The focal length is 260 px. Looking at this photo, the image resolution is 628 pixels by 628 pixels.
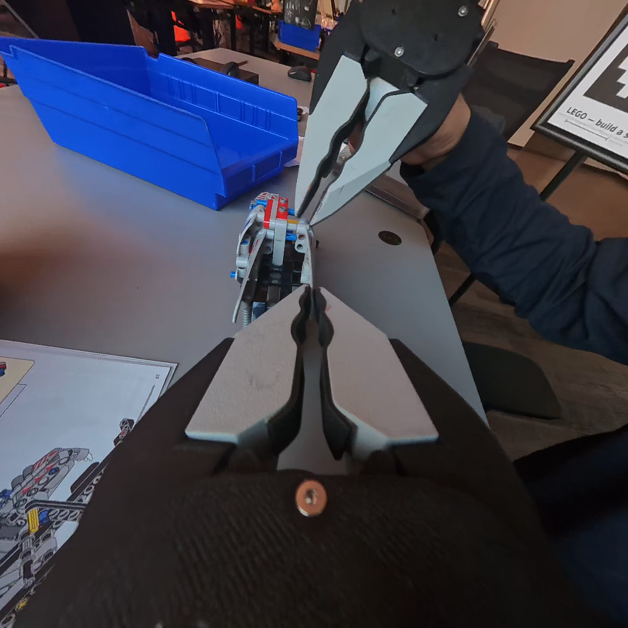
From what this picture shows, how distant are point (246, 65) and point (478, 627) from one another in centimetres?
145.8

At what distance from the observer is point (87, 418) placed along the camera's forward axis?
0.164 metres

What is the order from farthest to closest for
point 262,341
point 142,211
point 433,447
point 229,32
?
point 229,32
point 142,211
point 262,341
point 433,447

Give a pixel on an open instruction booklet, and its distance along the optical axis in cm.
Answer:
[68, 425], 15.9 cm

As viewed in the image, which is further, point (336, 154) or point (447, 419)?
point (336, 154)

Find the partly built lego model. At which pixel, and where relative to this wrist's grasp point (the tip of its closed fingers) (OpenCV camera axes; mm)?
[271, 251], offset (-30, -29, 35)

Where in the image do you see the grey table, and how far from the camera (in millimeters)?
(119, 258), 255 millimeters

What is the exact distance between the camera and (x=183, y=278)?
255 mm

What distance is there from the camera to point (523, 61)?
82.3 cm

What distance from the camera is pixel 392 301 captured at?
0.964ft

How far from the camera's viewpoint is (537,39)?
3.824 m

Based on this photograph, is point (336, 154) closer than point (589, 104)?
Yes

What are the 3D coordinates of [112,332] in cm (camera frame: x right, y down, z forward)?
(-15.6, 1.5, 20.4)

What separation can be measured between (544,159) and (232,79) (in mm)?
5967

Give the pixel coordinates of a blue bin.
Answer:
(163, 129)

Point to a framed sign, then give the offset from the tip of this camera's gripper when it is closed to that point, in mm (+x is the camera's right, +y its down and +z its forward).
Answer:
[594,85], offset (638, -505, 446)

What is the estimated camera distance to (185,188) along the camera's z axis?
329mm

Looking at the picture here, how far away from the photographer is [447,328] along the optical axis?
0.285 meters

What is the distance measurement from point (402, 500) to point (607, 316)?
36.4 cm

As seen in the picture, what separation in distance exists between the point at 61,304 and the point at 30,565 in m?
0.169

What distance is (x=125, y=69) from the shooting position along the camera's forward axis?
16.24 inches

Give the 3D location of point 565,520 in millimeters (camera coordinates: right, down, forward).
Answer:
(187, 153, 196)
